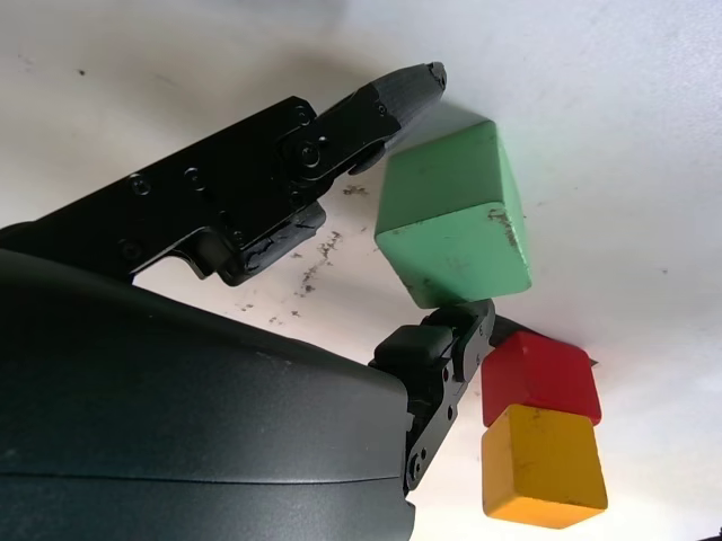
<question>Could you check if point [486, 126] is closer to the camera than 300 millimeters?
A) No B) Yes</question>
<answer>B</answer>
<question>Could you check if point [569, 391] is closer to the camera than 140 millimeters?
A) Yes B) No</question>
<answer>B</answer>
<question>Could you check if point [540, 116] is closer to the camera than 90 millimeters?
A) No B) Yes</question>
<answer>A</answer>
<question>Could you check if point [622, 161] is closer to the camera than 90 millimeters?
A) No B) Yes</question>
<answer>A</answer>
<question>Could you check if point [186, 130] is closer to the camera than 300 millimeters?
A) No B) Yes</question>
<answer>B</answer>
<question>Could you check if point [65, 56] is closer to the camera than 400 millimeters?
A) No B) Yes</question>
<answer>B</answer>
